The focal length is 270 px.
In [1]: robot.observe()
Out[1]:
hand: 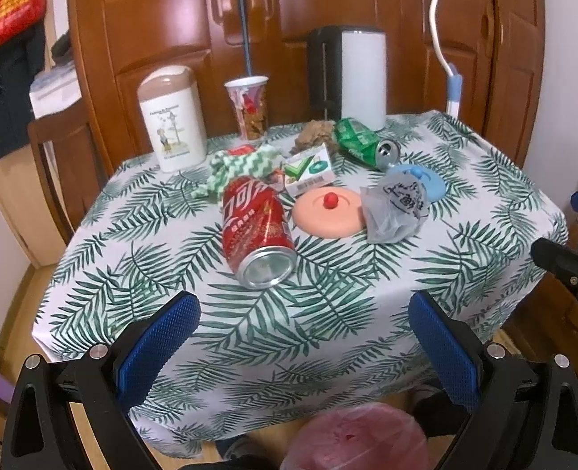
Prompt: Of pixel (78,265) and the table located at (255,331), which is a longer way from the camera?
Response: pixel (78,265)

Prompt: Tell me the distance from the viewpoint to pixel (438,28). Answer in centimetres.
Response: 49.8cm

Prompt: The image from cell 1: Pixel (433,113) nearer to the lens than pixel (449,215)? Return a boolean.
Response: false

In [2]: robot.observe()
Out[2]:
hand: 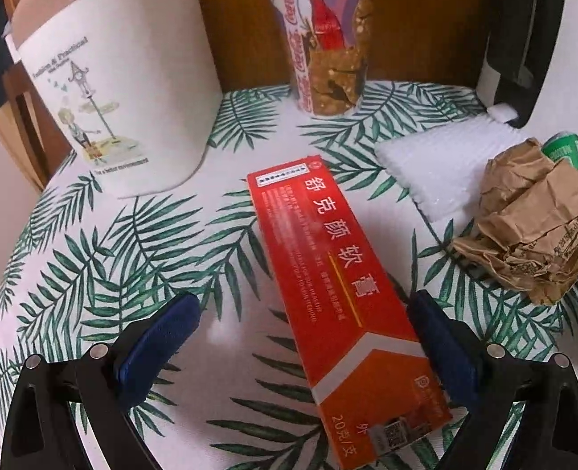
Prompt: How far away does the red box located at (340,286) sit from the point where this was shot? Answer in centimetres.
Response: 9.8cm

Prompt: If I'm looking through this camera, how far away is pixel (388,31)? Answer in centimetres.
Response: 20.0cm

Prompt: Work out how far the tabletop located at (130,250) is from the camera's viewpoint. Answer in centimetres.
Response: 15.8cm

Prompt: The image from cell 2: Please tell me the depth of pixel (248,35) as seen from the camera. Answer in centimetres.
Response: 20.9cm

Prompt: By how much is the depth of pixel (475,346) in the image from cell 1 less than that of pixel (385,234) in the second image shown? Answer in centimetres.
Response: 7.3cm

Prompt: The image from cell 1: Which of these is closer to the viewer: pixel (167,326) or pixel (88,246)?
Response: pixel (167,326)

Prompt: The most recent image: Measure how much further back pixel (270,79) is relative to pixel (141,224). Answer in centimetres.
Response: 7.9cm

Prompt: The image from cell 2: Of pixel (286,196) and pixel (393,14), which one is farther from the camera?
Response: pixel (393,14)

